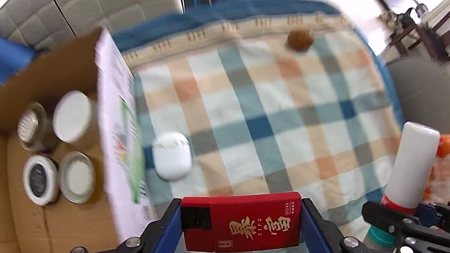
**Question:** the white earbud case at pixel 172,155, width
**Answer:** Around 5.1 cm.

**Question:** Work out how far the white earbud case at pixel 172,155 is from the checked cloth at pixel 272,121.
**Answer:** Around 13.6 cm.

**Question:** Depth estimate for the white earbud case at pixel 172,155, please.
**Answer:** Around 23.8 cm.

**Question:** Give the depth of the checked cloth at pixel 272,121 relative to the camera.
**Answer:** Around 26.6 cm.

